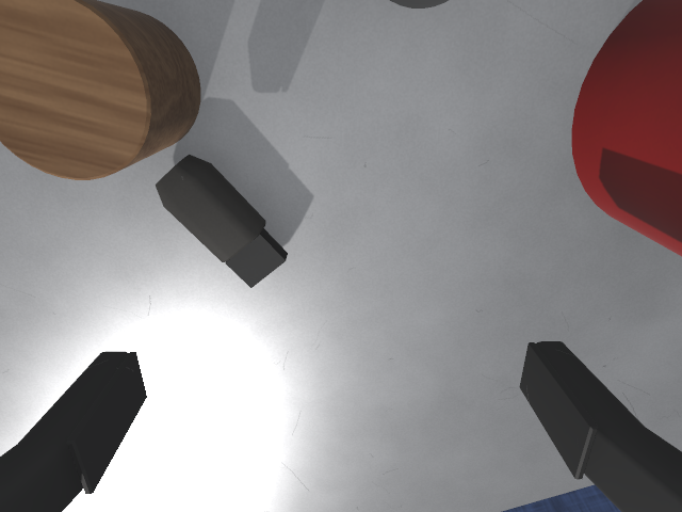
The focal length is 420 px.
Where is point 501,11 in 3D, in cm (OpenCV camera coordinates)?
(4.4, -6.7, 11.6)

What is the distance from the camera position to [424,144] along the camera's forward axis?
13.1 centimetres

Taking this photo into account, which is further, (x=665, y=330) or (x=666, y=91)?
(x=665, y=330)

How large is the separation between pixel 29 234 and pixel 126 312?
41 mm

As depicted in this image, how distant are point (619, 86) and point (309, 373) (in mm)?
137

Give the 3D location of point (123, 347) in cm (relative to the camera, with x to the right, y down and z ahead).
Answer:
(-8.4, 3.5, 16.2)

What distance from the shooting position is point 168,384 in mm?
170

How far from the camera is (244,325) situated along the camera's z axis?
0.158m

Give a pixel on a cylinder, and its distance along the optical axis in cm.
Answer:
(91, 86), 8.9 cm

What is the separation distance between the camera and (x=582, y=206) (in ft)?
0.458

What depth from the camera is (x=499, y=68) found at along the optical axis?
12.2cm

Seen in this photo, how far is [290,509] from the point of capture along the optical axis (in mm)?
202

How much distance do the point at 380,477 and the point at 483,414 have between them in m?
0.056

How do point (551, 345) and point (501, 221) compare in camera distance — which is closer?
point (551, 345)

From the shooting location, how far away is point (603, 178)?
0.392 feet

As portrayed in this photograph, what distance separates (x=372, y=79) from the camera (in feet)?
0.404

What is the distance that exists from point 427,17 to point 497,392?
0.458ft

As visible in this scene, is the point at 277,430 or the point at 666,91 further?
the point at 277,430

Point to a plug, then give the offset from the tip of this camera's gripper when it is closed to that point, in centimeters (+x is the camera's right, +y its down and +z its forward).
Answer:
(221,219), offset (-3.4, -4.0, 1.7)
